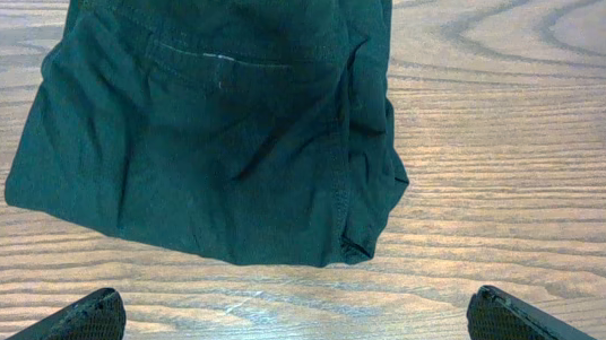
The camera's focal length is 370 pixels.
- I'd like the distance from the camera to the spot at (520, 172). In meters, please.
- About 0.330 meters
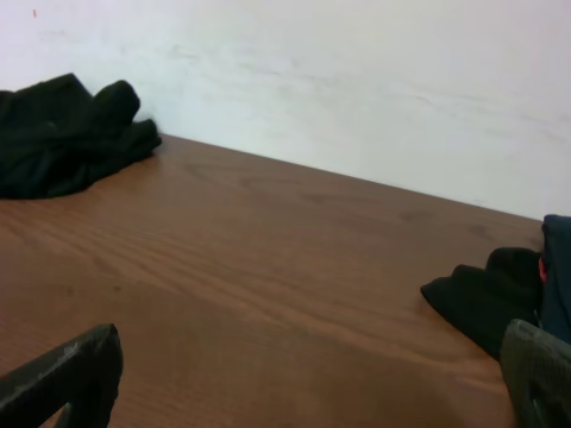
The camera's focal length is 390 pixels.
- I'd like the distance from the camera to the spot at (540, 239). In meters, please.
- About 0.514 meters
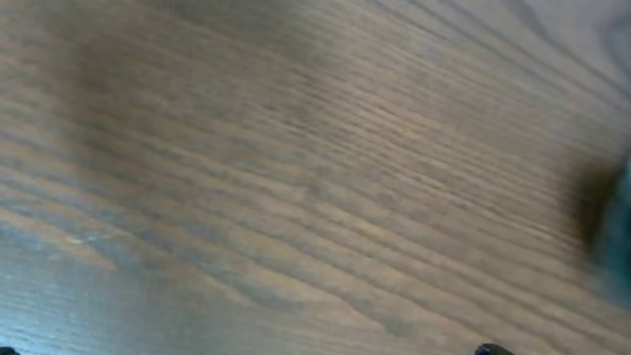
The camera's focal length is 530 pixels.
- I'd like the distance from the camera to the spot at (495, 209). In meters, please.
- About 0.368 meters
